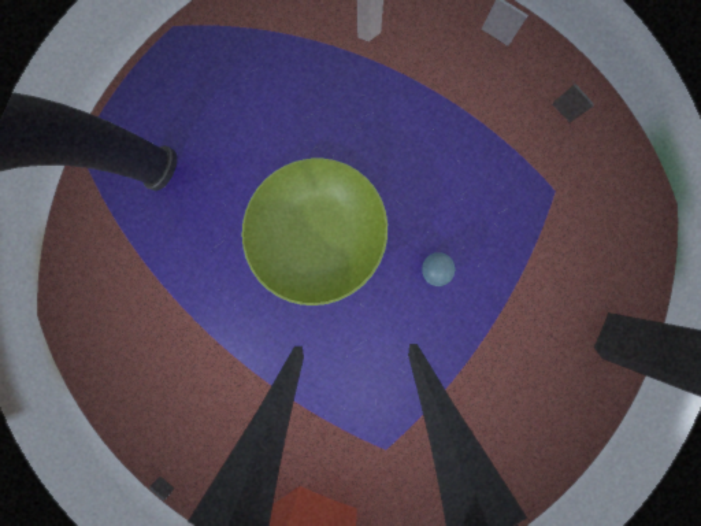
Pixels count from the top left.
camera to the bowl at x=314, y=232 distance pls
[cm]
It's roughly 31.7 centimeters from the lens.
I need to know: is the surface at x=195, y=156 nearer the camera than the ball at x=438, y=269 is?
no
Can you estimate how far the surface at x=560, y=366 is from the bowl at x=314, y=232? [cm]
Estimated: 204.5 centimeters.
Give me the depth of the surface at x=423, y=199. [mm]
The camera is 316 millimeters from the surface at x=423, y=199.
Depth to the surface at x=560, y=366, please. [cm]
116.8 centimeters.
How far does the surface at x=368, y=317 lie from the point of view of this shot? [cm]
Depth: 31.7 centimeters.
